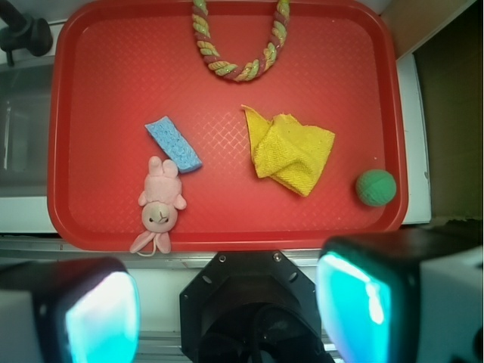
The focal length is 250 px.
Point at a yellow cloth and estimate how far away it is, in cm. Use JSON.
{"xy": [291, 153], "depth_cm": 24.3}
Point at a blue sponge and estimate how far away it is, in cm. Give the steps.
Position in the image: (173, 144)
Edge pixels: (156, 121), (195, 170)
Apparent size = sqrt((195 - 156)**2 + (170 - 121)**2) = 63 px
Real size ~ 6.7 cm
Distance from the camera = focal length * real size / apparent size = 250 * 6.7 / 63 = 26.6 cm
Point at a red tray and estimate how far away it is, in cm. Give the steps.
Position in the image: (68, 91)
Edge pixels: (50, 125), (401, 125)
Apparent size = 401 - 50 = 351 px
Real size ~ 40.6 cm
Distance from the camera = focal length * real size / apparent size = 250 * 40.6 / 351 = 28.9 cm
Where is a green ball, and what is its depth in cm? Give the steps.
Position in the image: (375, 188)
Edge pixels: (355, 188), (396, 188)
Apparent size = 396 - 355 = 41 px
Real size ~ 4.5 cm
Distance from the camera = focal length * real size / apparent size = 250 * 4.5 / 41 = 27.4 cm
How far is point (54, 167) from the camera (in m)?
0.27
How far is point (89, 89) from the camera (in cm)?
28.6
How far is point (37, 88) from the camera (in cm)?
29.1
